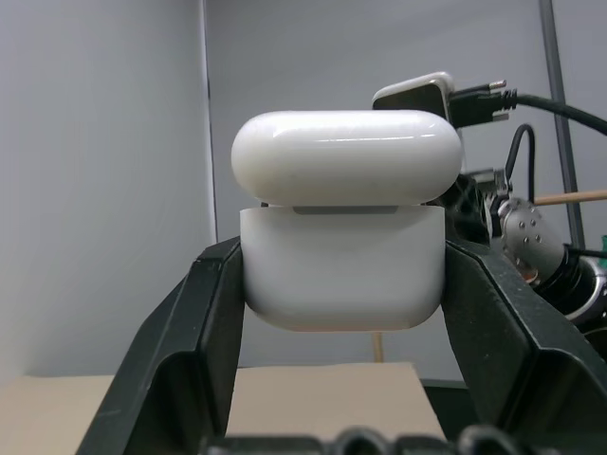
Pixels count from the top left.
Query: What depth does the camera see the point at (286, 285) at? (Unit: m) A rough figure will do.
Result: 0.09 metres
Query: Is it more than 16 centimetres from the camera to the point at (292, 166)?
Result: No
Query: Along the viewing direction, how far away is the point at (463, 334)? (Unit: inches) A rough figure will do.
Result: 3 inches
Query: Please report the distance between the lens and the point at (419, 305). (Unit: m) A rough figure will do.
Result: 0.09 metres
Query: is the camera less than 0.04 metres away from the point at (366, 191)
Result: No
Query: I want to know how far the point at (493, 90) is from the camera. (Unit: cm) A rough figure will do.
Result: 19 centimetres
